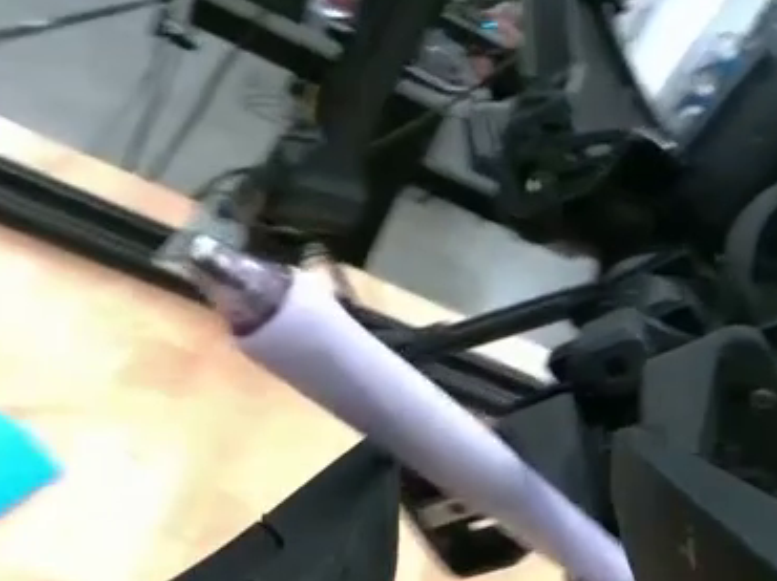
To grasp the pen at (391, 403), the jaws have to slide left.
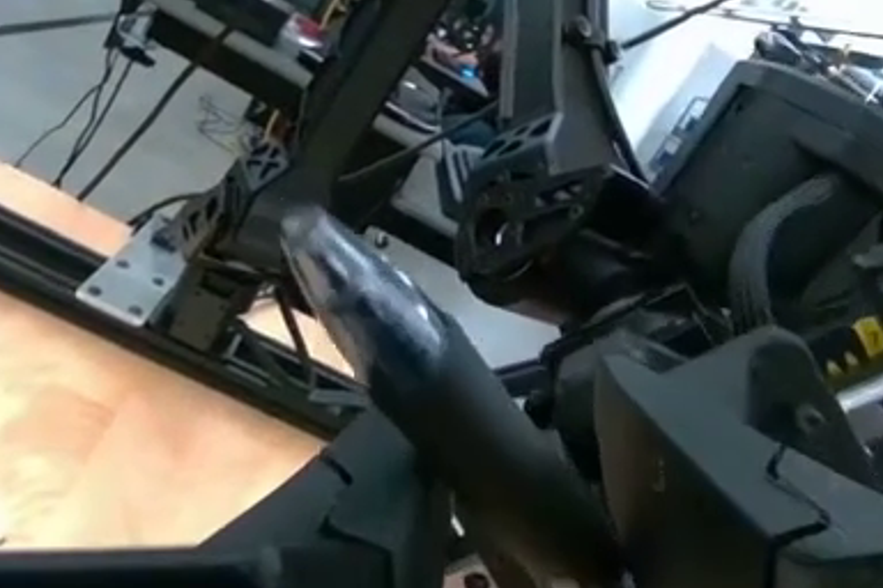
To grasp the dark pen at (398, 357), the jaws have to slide left.
